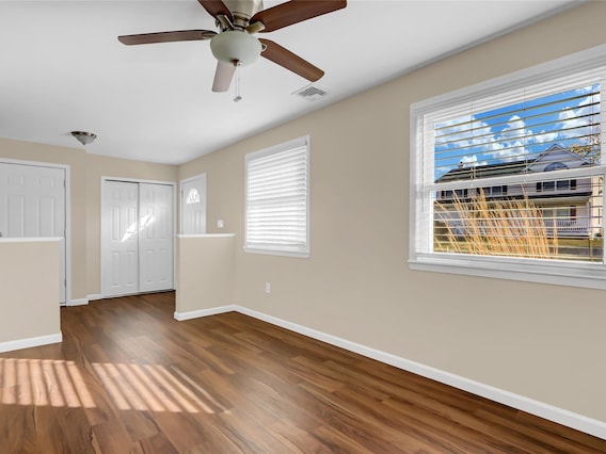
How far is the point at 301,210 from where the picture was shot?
3.85 m

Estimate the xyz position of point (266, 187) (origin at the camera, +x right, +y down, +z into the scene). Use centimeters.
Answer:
(-49, -53, 433)

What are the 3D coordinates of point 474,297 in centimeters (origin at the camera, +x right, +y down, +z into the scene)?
(122, 51, 241)

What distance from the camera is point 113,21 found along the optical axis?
6.60 feet

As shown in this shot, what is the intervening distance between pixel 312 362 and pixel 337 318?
58cm

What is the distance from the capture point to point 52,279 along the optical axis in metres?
3.46

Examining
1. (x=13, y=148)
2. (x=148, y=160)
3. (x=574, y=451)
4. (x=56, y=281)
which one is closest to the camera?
(x=574, y=451)

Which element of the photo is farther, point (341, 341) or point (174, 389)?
point (341, 341)

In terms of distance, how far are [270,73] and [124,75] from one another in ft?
4.05

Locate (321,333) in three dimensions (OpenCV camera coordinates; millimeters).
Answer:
(194, 1131, 3510)

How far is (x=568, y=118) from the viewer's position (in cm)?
207

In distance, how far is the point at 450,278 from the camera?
2539 millimetres

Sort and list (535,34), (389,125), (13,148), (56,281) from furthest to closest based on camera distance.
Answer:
(13,148), (56,281), (389,125), (535,34)

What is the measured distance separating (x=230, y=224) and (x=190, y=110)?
191cm

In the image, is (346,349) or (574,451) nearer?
(574,451)

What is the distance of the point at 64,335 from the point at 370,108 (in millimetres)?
4108

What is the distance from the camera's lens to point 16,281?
326cm

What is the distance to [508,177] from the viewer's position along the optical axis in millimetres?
2287

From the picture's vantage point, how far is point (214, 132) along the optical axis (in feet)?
14.3

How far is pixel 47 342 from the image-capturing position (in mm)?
3355

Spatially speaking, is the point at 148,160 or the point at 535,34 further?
the point at 148,160

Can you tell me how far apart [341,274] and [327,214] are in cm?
64

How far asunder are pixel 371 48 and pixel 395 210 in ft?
4.20
